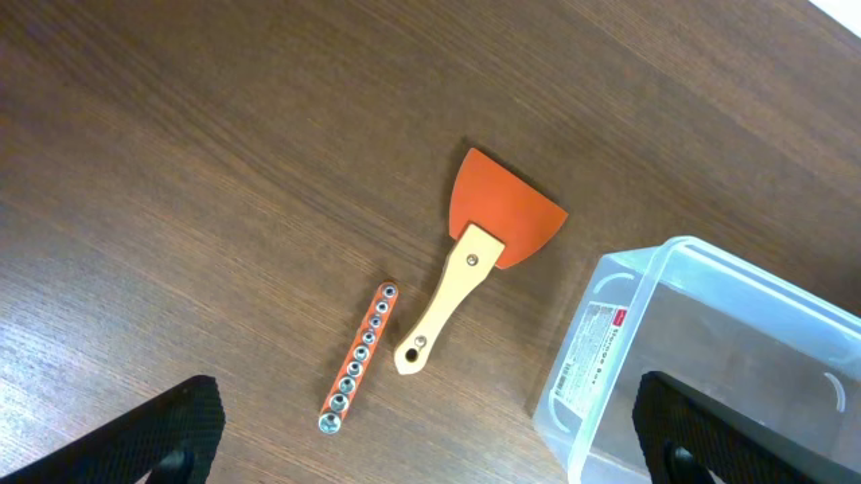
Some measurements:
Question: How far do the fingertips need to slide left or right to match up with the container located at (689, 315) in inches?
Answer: 9.1 inches right.

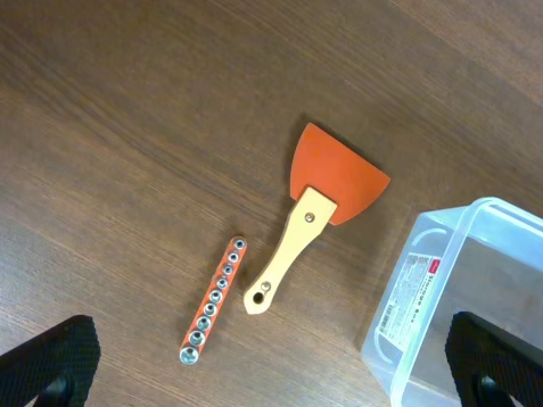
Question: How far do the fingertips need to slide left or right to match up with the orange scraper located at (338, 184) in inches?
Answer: 2.4 inches right.

